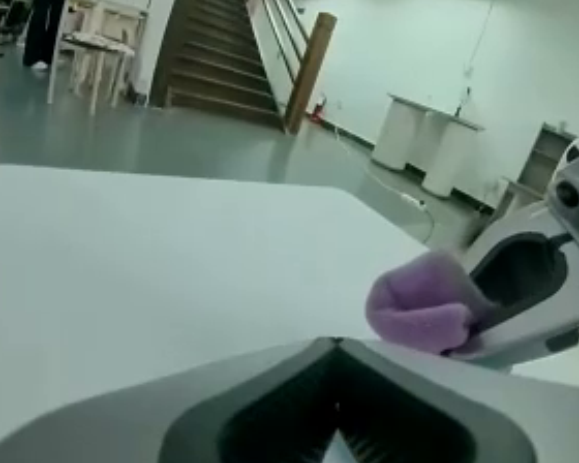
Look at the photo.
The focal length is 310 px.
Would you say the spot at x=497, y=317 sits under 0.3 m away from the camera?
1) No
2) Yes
2
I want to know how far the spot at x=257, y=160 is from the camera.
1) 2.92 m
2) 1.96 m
2
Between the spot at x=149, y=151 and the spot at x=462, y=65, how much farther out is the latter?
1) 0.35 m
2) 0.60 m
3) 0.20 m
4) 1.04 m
4
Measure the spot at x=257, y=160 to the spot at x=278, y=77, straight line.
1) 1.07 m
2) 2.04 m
2
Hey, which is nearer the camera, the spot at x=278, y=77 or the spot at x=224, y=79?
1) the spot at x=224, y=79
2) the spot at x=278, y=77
1
